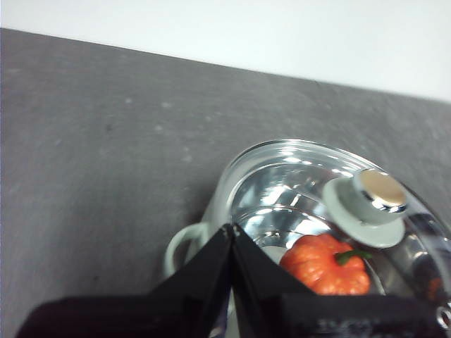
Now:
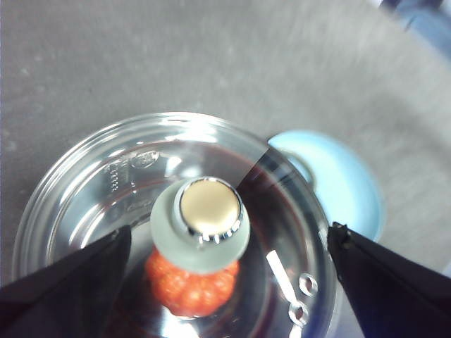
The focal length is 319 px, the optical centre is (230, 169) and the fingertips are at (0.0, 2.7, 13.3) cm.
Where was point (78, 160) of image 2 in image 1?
[261, 152]
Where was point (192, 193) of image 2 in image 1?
[369, 175]
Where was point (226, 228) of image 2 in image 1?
[396, 205]
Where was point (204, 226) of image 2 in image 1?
[378, 197]
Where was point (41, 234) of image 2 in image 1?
[228, 188]
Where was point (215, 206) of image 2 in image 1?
[386, 188]
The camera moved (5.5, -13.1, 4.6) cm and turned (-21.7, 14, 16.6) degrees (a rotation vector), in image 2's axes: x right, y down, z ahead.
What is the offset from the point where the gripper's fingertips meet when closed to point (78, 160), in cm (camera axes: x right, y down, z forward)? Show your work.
Same point in image 1: (261, 152)
Lens distortion: small
Without the rotation = (261, 152) rotated by (21.7, -14, -16.6) degrees = (156, 25)
Shift in y = 25 - 160 = -135 px
Pixels from centre = 25 - 169 = -144 px
Depth = (focal length · move down - pixels from centre · move ahead) / shift = (319 · (-13.1) - (-144) · 4.6) / (-135) = (-4178.9 - (-662.4)) / (-135) = -3516.5 / (-135) = 26.0 cm
Right of the camera = (x - centre x) · depth / focal length = (78 - 230) · 26.0 / 319 = -12.4 cm
Down from the camera = (y - centre y) · depth / focal length = (160 - 169) · 26.0 / 319 = -0.7 cm
Offset = (right, down, depth) - fingertips = (-12.4, -0.7, 26.0) - (0.0, 2.7, 13.3) = (-12.4, -3.4, 12.7) cm
Between the fingers? no
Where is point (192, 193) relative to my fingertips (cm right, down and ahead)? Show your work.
Same point in image 1: (369, 175)
Lens distortion: small
Without the rotation = (369, 175) rotated by (21.7, -14, -16.6) degrees = (270, 24)
Shift in y = 24 - 193 = -169 px
Pixels from centre = 24 - 169 = -145 px
Depth = (focal length · move down - pixels from centre · move ahead) / shift = (319 · (-13.1) - (-145) · 4.6) / (-169) = (-4178.9 - (-667)) / (-169) = -3511.9 / (-169) = 20.8 cm
Right of the camera = (x - centre x) · depth / focal length = (192 - 230) · 20.8 / 319 = -2.5 cm
Down from the camera = (y - centre y) · depth / focal length = (193 - 169) · 20.8 / 319 = 1.6 cm
Offset = (right, down, depth) - fingertips = (-2.5, 1.6, 20.8) - (0.0, 2.7, 13.3) = (-2.5, -1.1, 7.5) cm
Between the fingers? no
